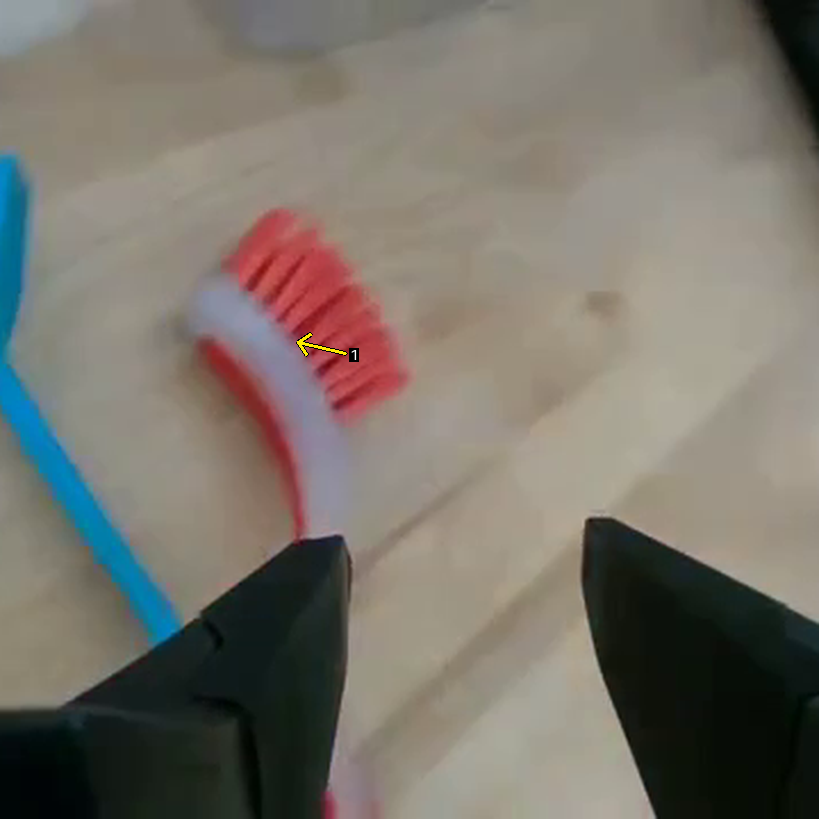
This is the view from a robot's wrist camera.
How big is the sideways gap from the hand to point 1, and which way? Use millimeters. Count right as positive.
-39
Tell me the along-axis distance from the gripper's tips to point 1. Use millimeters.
125
